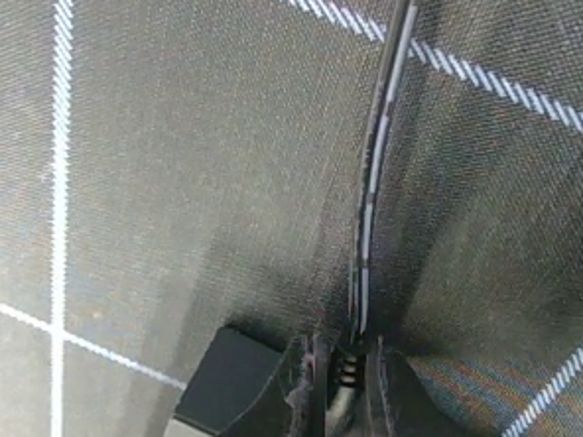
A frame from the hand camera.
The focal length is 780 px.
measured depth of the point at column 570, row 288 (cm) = 12.7
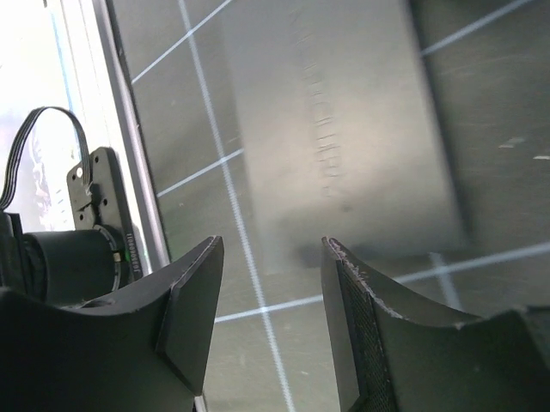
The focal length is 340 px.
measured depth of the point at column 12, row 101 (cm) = 40.1
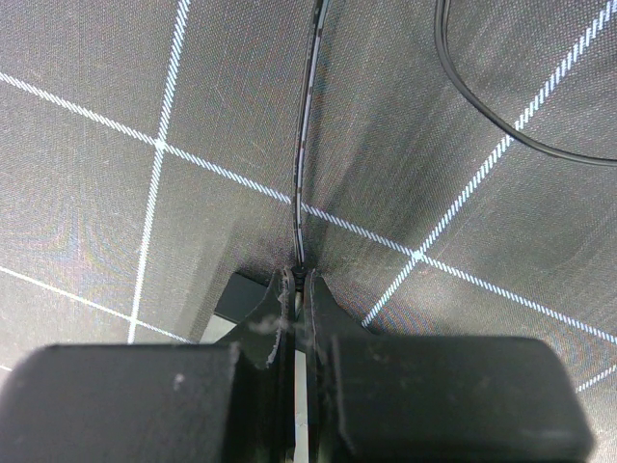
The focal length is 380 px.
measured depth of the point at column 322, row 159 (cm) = 12.8
